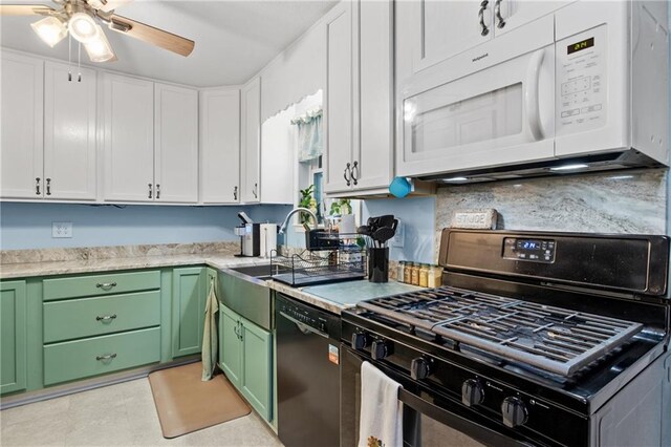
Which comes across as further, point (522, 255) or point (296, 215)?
point (296, 215)

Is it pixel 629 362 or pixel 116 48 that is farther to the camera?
pixel 116 48

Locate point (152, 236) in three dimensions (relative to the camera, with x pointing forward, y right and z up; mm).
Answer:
(3291, -1727, -124)

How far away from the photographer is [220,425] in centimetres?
212

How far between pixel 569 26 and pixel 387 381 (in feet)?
3.64

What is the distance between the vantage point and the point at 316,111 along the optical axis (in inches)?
109

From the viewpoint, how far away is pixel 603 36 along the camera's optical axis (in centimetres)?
88

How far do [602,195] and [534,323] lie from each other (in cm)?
53

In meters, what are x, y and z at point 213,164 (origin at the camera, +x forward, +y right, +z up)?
(3.26, -1.14, 0.55)

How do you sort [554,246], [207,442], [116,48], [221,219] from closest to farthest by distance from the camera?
[554,246] < [207,442] < [116,48] < [221,219]

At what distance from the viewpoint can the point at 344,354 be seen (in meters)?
1.29

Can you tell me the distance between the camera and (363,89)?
1710mm

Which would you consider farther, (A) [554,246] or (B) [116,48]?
(B) [116,48]

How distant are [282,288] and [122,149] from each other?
213 centimetres

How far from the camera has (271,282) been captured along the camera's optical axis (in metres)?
1.86

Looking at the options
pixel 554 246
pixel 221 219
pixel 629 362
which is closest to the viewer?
pixel 629 362

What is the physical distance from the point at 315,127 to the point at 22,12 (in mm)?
1773

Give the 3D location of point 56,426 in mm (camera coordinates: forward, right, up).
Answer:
(2119, -1698, -1233)

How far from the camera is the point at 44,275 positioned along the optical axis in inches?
93.3

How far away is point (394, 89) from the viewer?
5.10ft

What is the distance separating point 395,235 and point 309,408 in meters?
0.97

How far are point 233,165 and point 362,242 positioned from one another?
1.77 metres

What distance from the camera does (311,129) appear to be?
2.86m
